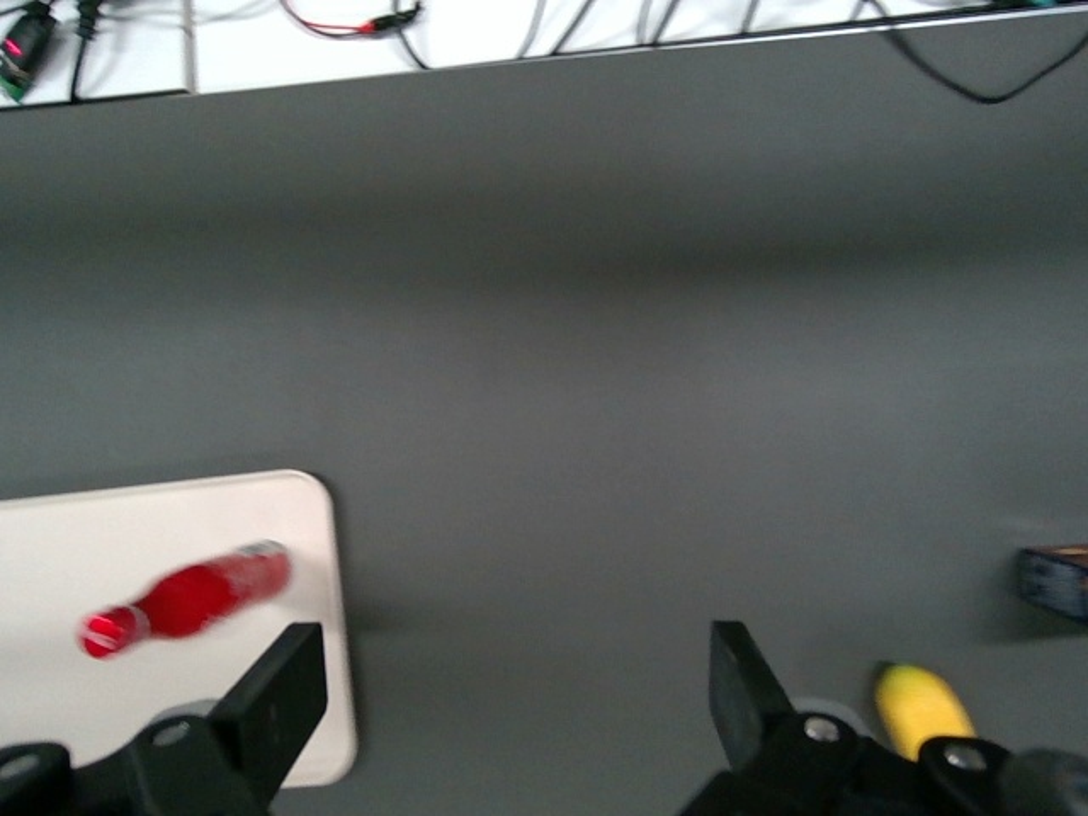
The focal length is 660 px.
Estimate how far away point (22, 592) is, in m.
0.579
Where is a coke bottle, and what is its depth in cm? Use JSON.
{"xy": [201, 594], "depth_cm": 44.3}
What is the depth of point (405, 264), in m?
0.564
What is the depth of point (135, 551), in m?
0.572
